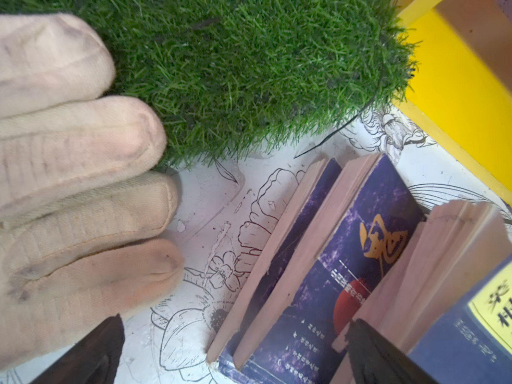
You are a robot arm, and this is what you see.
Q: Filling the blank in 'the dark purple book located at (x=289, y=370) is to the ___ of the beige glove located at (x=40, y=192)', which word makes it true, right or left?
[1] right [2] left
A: 1
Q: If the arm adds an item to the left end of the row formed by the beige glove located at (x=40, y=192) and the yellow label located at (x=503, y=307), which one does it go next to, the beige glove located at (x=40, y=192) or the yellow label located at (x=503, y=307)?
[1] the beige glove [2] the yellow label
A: 1
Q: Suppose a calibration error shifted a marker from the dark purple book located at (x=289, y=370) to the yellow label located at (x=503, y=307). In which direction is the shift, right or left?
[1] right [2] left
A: 1
